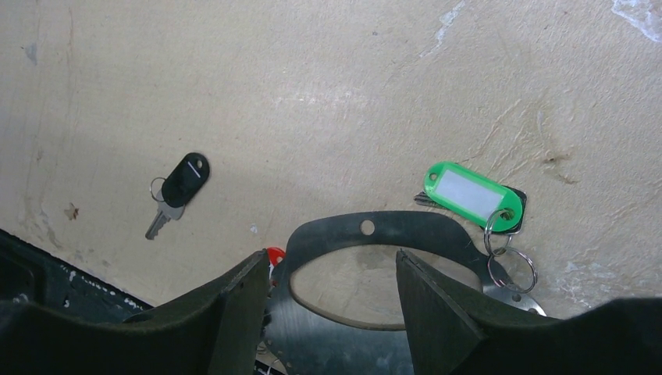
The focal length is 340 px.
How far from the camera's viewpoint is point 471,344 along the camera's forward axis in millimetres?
67

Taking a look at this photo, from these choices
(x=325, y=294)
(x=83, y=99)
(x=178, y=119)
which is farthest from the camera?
(x=83, y=99)

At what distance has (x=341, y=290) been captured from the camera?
0.21 metres

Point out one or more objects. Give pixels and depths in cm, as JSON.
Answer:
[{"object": "green-tagged key", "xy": [472, 194], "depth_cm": 16.8}, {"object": "black-headed key", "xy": [176, 191], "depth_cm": 24.0}]

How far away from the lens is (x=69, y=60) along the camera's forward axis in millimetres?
267

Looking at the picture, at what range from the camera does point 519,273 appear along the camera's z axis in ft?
0.55

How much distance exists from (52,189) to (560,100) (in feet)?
1.27

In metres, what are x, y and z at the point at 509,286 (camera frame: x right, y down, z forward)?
(0.087, 0.048, 0.170)

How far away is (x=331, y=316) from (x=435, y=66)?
0.512ft

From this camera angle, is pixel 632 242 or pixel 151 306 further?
pixel 151 306

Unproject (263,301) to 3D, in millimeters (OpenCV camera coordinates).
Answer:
(-30, 44, 137)

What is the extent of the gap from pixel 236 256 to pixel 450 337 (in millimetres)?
181

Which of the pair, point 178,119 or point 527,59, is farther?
point 178,119

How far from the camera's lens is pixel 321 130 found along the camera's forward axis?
7.72 inches

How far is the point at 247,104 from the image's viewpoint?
0.21 m

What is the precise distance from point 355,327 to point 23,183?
1.114 feet

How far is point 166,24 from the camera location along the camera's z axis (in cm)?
22.6

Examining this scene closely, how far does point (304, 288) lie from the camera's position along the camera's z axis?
0.22 meters
